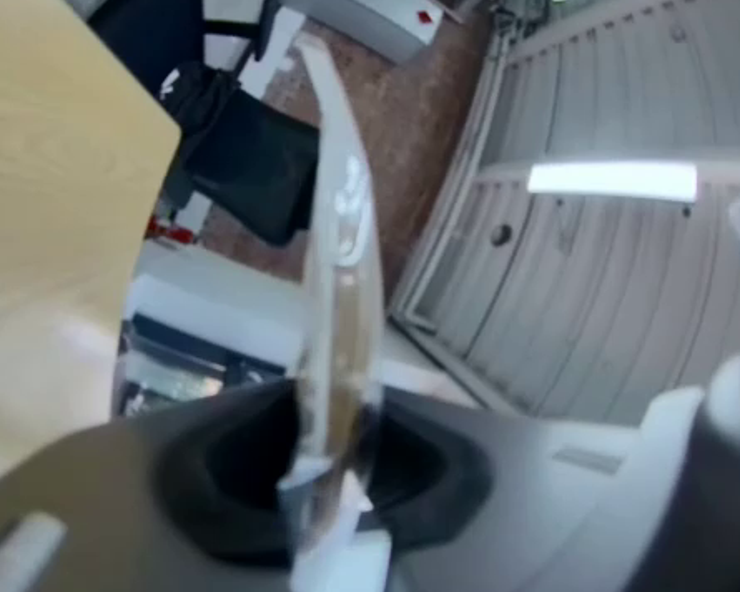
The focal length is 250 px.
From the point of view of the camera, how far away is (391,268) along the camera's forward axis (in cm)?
285.5

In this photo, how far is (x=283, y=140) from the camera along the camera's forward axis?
2.530 ft

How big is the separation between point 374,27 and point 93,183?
9.128 feet

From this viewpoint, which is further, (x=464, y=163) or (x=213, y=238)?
(x=464, y=163)

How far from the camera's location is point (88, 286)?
0.175 metres

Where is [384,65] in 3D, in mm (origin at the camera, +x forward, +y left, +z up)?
(2040, -284, 2412)

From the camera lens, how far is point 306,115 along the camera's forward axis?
6.380ft

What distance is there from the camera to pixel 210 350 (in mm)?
1251

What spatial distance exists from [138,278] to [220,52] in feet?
6.052

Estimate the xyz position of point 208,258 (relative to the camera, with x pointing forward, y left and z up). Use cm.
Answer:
(181.7, 135.6, 29.1)

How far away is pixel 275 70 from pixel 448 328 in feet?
10.144

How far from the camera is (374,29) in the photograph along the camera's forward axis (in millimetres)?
1585

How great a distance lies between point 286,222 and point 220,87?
0.537 meters

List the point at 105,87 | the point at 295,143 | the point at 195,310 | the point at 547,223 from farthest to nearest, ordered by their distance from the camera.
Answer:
the point at 547,223, the point at 195,310, the point at 295,143, the point at 105,87

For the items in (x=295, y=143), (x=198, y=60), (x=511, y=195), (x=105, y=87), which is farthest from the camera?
(x=511, y=195)

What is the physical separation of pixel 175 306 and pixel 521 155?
10.828 feet

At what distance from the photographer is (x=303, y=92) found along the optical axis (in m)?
1.849

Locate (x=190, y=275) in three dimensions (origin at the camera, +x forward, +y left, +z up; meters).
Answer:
(1.313, 1.117, 0.103)

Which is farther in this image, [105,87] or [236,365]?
[236,365]

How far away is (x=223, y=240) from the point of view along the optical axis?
2.053m

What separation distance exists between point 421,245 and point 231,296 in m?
2.067

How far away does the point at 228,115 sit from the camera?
623mm

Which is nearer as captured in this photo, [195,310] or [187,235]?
[195,310]
